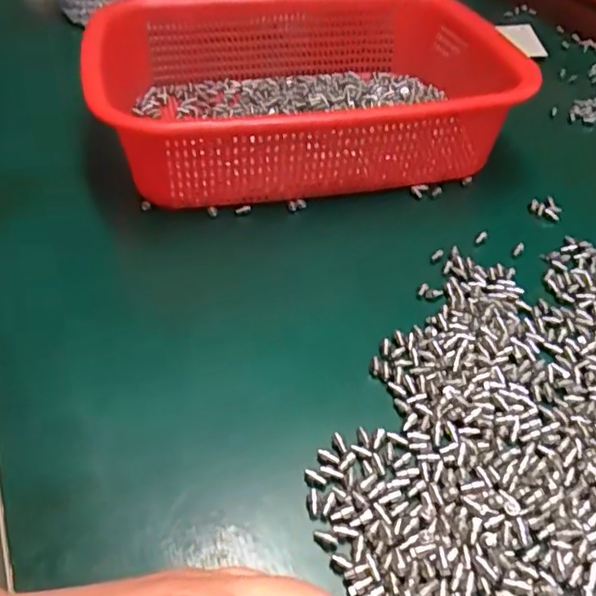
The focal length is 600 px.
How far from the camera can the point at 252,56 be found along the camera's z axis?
1.628 ft

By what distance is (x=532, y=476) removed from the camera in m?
0.25

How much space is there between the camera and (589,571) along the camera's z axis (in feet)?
0.75

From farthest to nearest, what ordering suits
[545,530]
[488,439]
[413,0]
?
[413,0] > [488,439] > [545,530]

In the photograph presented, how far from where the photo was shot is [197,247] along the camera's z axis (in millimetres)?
379

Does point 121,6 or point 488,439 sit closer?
point 488,439

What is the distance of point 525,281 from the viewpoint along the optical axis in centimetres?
34.4

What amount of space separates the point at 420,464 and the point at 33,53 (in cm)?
67.7

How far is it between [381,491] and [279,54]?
38.3 centimetres

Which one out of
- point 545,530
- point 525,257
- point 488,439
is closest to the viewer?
point 545,530

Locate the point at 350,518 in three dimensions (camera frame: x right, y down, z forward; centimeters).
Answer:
(2.1, 8.7, 24.1)

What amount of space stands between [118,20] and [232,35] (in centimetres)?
9.0

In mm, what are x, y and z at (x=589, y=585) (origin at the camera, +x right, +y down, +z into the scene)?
(108, 106, 225)

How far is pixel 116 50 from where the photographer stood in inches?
17.26

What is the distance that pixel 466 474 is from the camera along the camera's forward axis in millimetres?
255

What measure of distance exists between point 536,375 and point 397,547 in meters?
0.12

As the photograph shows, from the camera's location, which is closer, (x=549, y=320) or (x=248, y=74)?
(x=549, y=320)

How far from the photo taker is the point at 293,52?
49.8 centimetres

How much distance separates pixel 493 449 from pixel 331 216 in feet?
0.60

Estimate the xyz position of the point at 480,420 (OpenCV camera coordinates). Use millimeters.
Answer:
(82, 55, 272)

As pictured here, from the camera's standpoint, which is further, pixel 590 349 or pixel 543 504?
pixel 590 349

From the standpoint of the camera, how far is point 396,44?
51.0 centimetres

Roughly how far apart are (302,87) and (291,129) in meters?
0.17
